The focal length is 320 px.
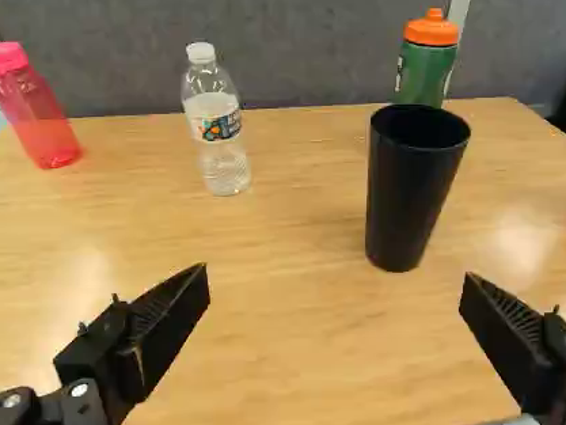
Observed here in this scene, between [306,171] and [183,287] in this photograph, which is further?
[306,171]

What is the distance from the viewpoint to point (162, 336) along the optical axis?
0.480ft

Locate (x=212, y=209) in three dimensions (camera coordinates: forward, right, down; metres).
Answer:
(0.458, -0.093, -0.004)

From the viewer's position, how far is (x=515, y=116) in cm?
60.4

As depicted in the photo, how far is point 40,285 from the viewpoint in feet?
1.272

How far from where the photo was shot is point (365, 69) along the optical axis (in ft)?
2.164

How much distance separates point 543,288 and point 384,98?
20.47 inches

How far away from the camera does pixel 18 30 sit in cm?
60.3

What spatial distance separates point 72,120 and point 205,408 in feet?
2.057

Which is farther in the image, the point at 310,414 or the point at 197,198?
the point at 197,198

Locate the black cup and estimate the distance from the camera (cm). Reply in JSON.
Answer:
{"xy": [416, 192], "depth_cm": 26.5}

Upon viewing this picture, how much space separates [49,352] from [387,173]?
34.4 cm

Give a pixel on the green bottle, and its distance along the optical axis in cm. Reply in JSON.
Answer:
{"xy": [426, 71], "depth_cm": 39.5}

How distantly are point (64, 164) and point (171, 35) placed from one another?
11.27 inches

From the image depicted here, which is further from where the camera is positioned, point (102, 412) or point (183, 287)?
point (183, 287)

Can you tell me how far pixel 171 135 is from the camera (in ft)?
2.034

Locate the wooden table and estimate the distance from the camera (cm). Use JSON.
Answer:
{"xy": [296, 380], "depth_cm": 28.2}

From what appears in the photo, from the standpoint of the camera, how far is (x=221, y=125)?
1.307ft

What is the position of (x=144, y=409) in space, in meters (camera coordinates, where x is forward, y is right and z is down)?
(0.283, -0.109, 0.158)

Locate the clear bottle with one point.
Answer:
(216, 124)

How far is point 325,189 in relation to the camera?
1.548 feet

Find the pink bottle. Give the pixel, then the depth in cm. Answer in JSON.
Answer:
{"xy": [27, 109], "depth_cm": 49.0}
